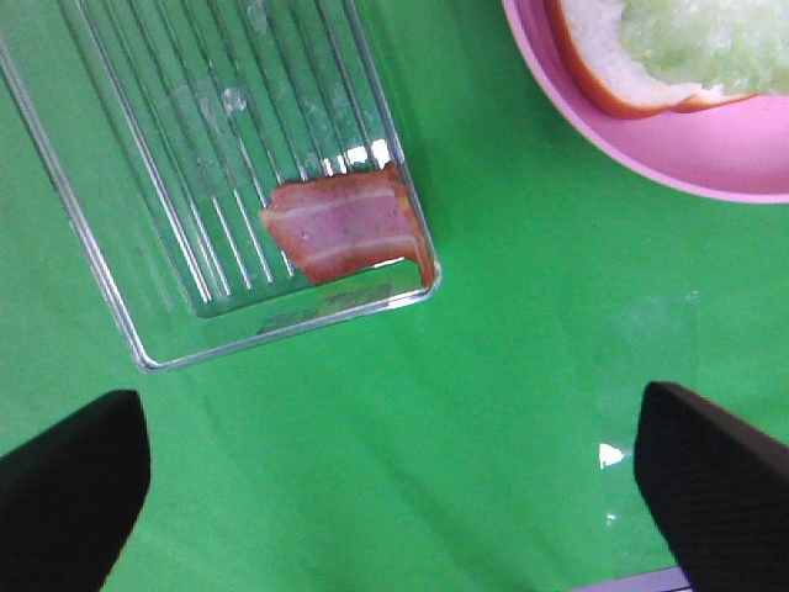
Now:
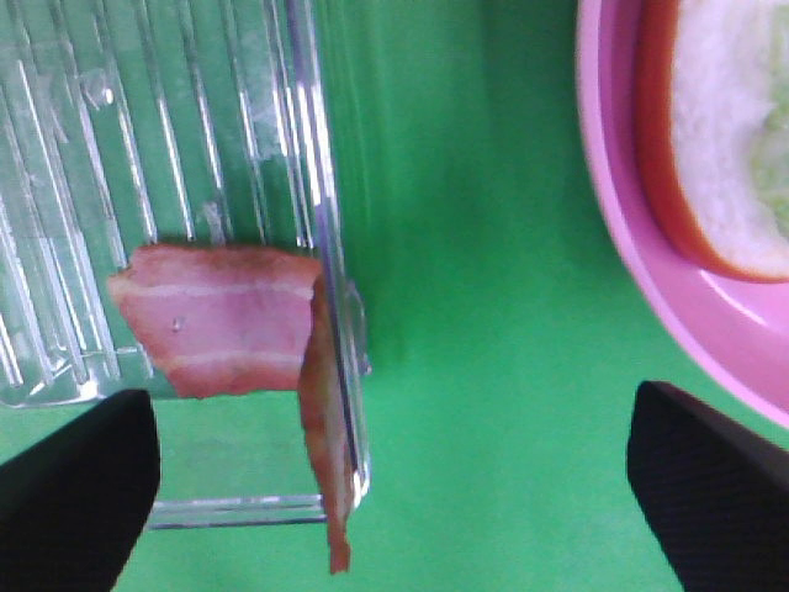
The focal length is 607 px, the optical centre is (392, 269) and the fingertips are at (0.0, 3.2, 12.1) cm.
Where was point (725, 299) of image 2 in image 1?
[643, 135]
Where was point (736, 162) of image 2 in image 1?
[613, 42]
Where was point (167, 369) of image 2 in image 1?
[302, 266]
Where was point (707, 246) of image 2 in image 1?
[612, 97]
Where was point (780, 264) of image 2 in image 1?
[661, 97]
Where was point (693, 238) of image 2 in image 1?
[604, 95]
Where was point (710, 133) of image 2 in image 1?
[593, 29]
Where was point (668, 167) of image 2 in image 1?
[575, 55]
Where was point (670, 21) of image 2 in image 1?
out of view
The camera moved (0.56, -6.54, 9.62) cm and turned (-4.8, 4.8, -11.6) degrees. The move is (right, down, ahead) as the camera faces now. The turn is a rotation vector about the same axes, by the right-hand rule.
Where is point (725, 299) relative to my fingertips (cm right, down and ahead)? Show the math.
Same point in image 1: (643, 135)
Lens distortion: small
Corrected for the turn = (643, 135) rotated by (4.8, -4.8, 11.6) degrees = (616, 134)
Disparity in y = 134 - 299 = -165 px
Pixels from centre = 134 - 269 = -135 px
Depth = (focal length * move down - pixels from centre * move ahead) / disparity = (607 * (-6.54) - (-135) * 9.62) / (-165) = (-3969.78 - (-1298.7)) / (-165) = -2671.08 / (-165) = 16.2 cm
Right of the camera = (x - centre x) * depth / focal length = (725 - 392) * 16.2 / 607 = 8.9 cm
Down from the camera = (y - centre y) * depth / focal length = (299 - 269) * 16.2 / 607 = 0.8 cm
From the fingertips = (right, down, depth) - fingertips = (8.9, 0.8, 16.2) - (0.0, 3.2, 12.1) = (8.9, -2.4, 4.1) cm
Would closing now pinch that exact spot? no
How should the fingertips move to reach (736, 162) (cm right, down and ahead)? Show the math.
Same point in image 1: (613, 42)
Lens distortion: small
Corrected for the turn = (613, 42) rotated by (4.8, -4.8, 11.6) degrees = (609, 35)
Disparity in x = 609 - 736 = -127 px
Pixels from centre = 609 - 392 = 217 px
Depth = (focal length * move right - pixels from centre * move ahead) / disparity = (607 * 0.56 - 217 * 9.62) / (-127) = (339.92 - 2087.54) / (-127) = -1747.62 / (-127) = 13.8 cm
Right of the camera = (x - centre x) * depth / focal length = (736 - 392) * 13.8 / 607 = 7.8 cm
Down from the camera = (y - centre y) * depth / focal length = (162 - 269) * 13.8 / 607 = -2.4 cm
From the fingertips = (right, down, depth) - fingertips = (7.8, -2.4, 13.8) - (0.0, 3.2, 12.1) = (7.8, -5.6, 1.7) cm
Would closing now pinch that exact spot? no
